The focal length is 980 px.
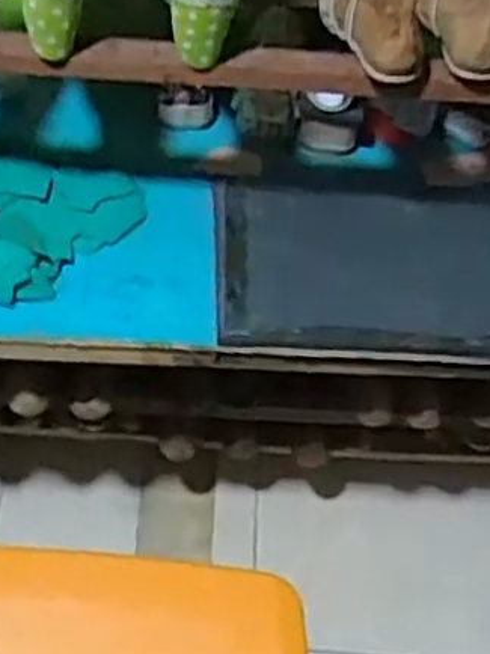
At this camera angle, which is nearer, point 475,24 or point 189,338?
point 475,24

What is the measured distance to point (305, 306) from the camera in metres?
1.035

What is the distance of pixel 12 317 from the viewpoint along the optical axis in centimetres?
100.6

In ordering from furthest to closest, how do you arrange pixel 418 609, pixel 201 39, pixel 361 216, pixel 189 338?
pixel 418 609 > pixel 361 216 > pixel 189 338 > pixel 201 39

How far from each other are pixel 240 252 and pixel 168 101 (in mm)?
239

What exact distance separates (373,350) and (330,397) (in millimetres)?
207

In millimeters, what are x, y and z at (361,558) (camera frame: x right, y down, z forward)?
(183, 365, 1566)

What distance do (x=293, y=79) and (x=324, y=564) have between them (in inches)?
35.00

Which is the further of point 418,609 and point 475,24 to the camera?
point 418,609

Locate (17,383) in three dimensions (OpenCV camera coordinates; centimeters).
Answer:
(-28.8, 7.1, 123.4)

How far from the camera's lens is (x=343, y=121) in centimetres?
117.2

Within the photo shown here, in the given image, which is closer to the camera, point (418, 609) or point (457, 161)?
point (457, 161)

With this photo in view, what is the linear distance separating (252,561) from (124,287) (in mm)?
655

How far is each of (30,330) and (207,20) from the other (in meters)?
0.375

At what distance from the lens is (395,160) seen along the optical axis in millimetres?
1226

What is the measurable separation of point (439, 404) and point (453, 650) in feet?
1.514

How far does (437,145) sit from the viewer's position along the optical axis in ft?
4.000

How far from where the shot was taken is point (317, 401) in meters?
1.249

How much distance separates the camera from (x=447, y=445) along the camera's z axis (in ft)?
4.756

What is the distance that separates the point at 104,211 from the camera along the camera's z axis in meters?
1.111

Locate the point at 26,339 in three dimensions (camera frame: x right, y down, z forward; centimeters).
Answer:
(-22.7, 1.3, 101.1)

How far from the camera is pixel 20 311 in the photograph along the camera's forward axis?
1.009 meters

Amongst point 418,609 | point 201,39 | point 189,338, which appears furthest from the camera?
point 418,609
